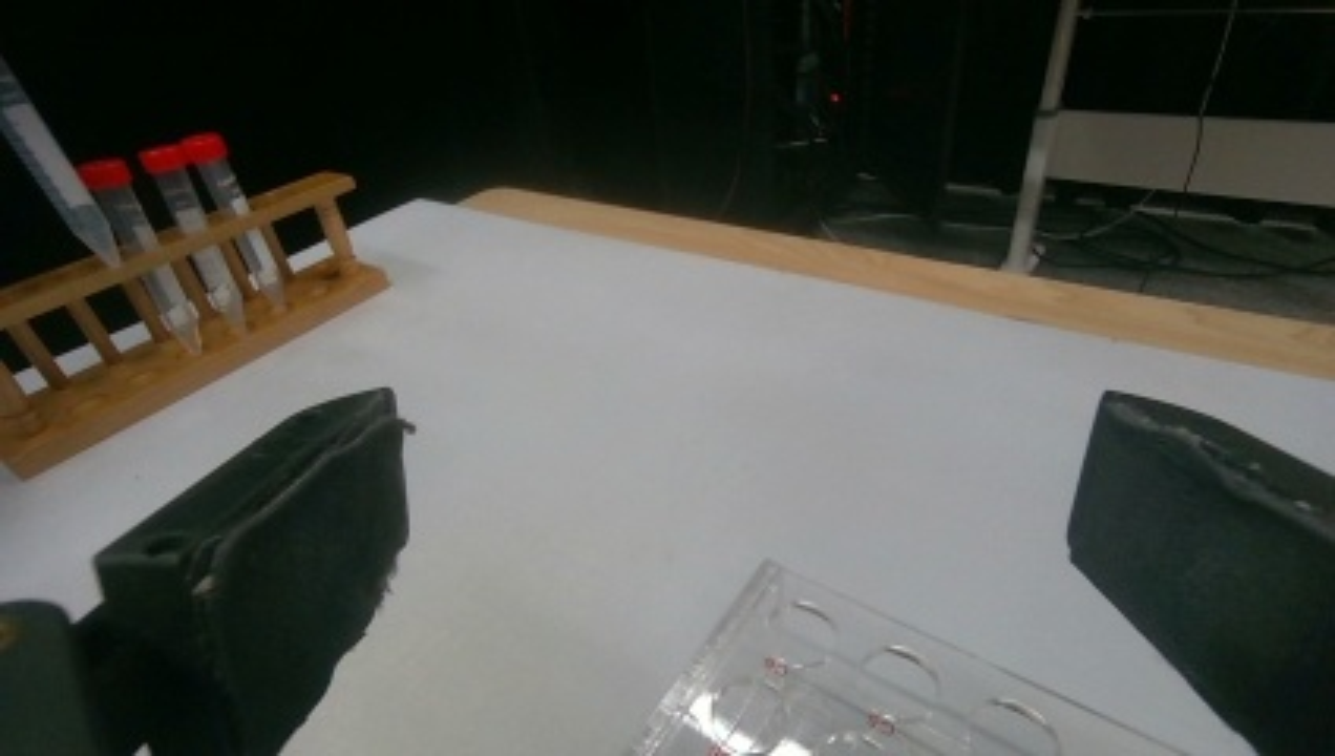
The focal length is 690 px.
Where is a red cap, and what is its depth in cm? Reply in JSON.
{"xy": [105, 174], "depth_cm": 36.4}
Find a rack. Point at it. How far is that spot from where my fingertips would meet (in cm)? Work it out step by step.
Where the fingertips would meet: pixel (720, 417), depth ≈ 11.2 cm
Rack: pixel (61, 417), depth ≈ 38.0 cm
Forward = object depth − fingertip depth = 38.0 − 11.2 = 26.8 cm
Right of the fingertips ≈ -34.7 cm
Down from the fingertips ≈ 1.6 cm
Straight-line distance = √(forward² + right² + down²) = √(26.8² + (-34.7)² + 1.6²) = 43.9 cm
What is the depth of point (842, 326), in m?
0.406
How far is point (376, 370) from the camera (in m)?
0.417
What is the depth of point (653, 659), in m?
0.240
